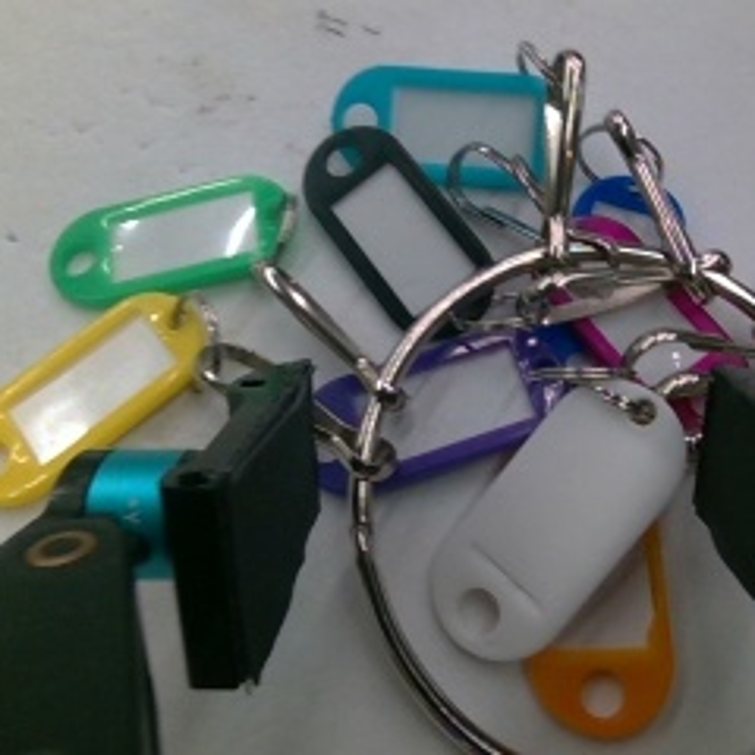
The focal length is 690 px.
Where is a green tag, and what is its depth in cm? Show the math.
Location: (171, 243)
Endpoints: (50, 270), (293, 215)
Size in the image = √((293 - 50)² + (270 - 215)²) = 249 px
Physical size ≈ 4.8 cm
Distance = focal length × physical size / size in the image = 690 × 4.8 / 249 = 13.3 cm
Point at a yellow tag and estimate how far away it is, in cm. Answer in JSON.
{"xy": [117, 369], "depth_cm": 12.2}
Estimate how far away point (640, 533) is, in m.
0.10
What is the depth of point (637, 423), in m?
0.10
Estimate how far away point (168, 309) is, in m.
0.12
